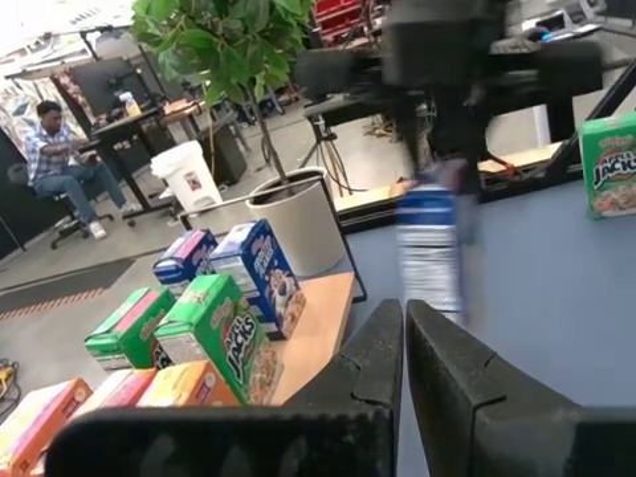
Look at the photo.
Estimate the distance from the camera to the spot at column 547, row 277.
Approximately 47.0 cm
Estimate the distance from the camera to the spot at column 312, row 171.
Approximately 68.4 cm
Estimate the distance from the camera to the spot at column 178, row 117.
Approximately 393.4 cm
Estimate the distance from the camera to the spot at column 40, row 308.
Approximately 332.7 cm
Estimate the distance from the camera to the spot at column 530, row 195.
Approximately 63.6 cm
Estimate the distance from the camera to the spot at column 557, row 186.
Approximately 63.0 cm
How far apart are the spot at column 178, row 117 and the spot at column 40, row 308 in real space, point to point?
Approximately 186.4 cm
